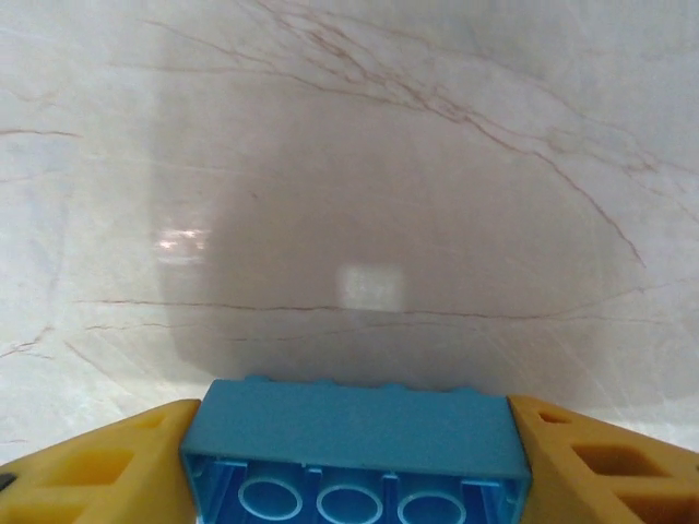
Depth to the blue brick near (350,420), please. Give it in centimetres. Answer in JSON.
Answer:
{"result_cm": 8.3}
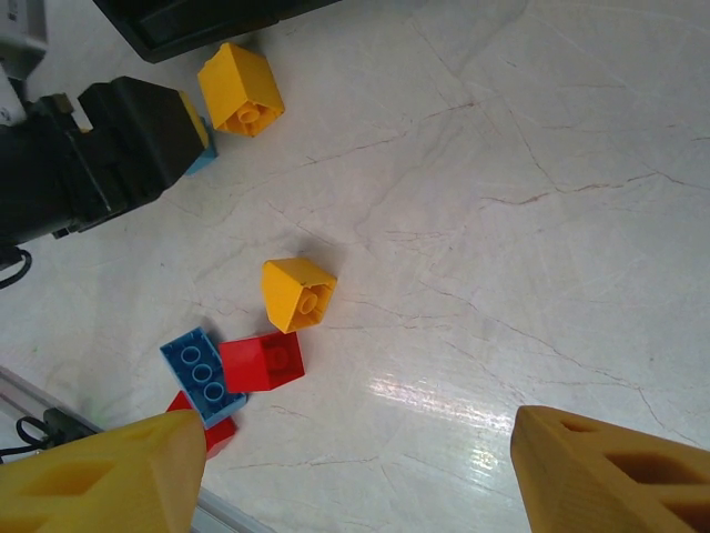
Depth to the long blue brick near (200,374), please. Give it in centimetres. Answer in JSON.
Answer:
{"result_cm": 30.5}
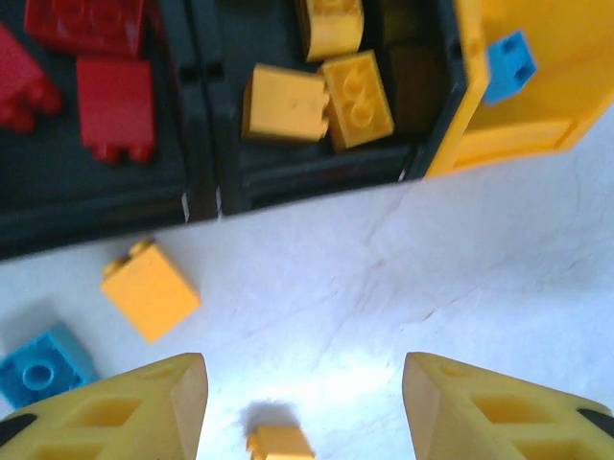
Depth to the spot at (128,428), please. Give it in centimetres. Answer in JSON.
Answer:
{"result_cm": 5.9}
